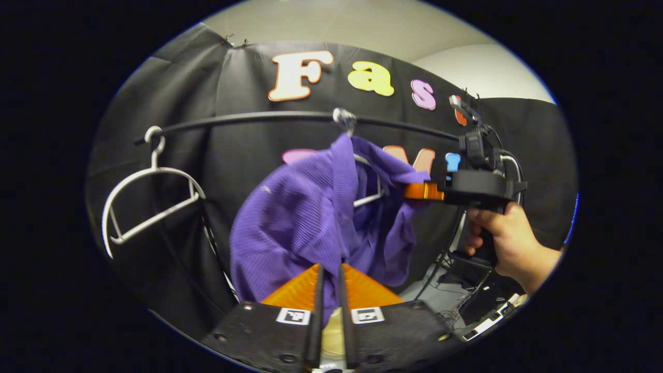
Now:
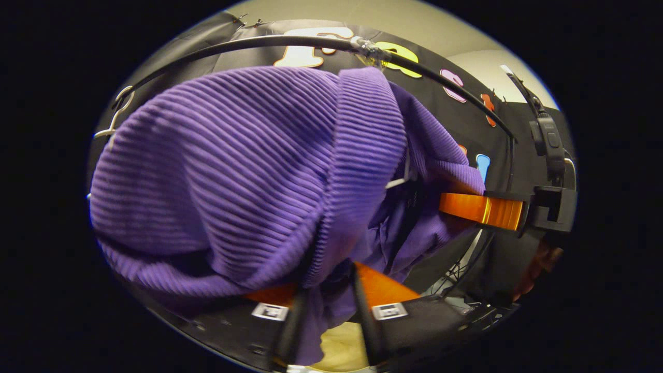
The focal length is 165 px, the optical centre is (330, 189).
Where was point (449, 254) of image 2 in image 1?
[433, 241]
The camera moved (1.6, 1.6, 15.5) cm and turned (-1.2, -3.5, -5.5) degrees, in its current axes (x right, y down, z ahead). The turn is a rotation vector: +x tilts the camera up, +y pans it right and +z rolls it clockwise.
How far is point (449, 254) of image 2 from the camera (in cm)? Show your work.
Match in image 1: (433, 241)
Lens distortion: too large to triangulate
Depth by eye ≈ 63.4 cm
